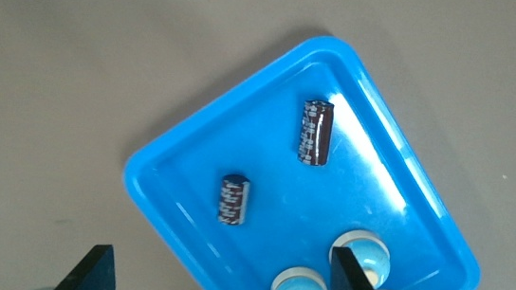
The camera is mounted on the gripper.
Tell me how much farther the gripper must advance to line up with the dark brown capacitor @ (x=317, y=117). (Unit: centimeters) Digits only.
19.1
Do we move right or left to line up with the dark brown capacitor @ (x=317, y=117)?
right
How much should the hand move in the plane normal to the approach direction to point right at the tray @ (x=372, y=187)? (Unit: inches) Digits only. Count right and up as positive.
(5.8, -0.9)
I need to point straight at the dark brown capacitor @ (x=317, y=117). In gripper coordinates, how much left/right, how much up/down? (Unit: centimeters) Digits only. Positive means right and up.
(7.8, 5.4)
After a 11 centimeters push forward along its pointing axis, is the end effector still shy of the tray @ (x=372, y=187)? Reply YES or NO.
YES
